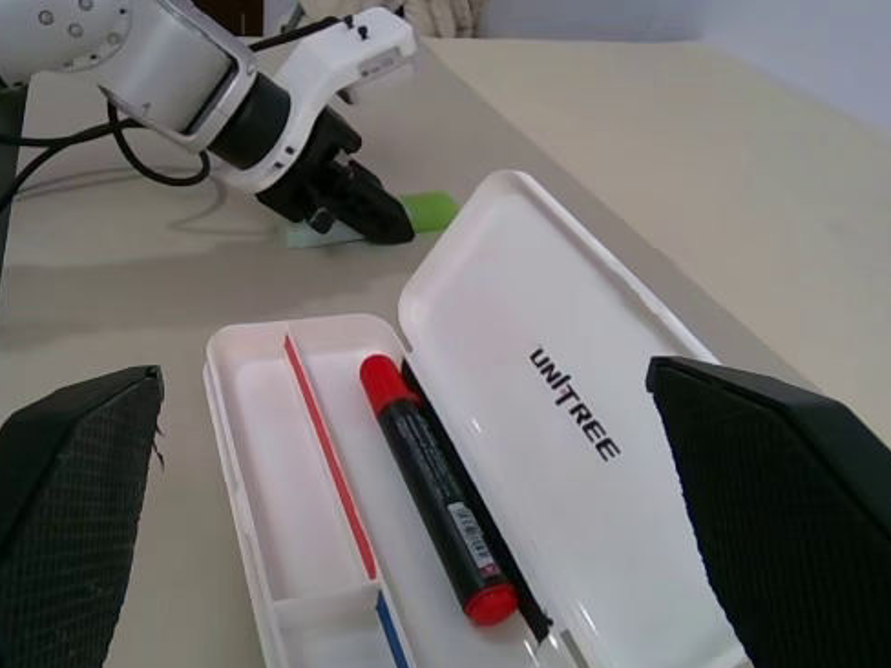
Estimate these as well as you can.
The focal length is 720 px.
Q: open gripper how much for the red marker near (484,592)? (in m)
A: 0.017 m
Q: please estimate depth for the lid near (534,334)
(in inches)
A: 10.4 in
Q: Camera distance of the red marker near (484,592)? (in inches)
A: 9.0 in
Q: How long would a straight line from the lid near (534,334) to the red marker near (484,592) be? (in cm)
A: 9.4 cm
